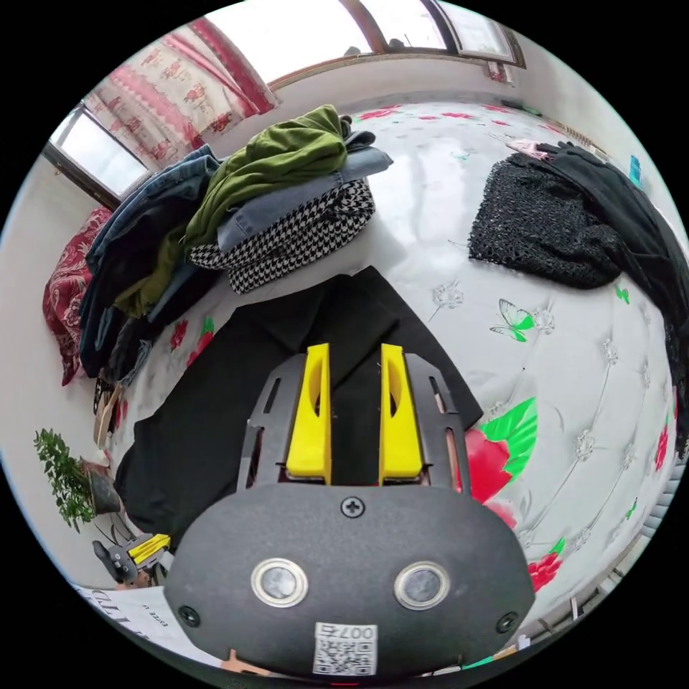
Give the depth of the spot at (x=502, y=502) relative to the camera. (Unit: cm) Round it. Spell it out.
twelve centimetres
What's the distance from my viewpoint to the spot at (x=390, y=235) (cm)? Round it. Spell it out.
twenty-five centimetres
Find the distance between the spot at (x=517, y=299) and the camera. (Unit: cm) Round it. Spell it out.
seventeen centimetres
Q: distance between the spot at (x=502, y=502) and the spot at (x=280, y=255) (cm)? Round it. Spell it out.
thirty-nine centimetres
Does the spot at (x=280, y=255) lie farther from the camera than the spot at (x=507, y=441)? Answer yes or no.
yes
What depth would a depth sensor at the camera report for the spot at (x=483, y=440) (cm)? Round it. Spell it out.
fifteen centimetres
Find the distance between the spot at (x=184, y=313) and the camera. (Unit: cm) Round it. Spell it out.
thirty-nine centimetres
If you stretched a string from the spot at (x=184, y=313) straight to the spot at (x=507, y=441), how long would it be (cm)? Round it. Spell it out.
sixty-one centimetres
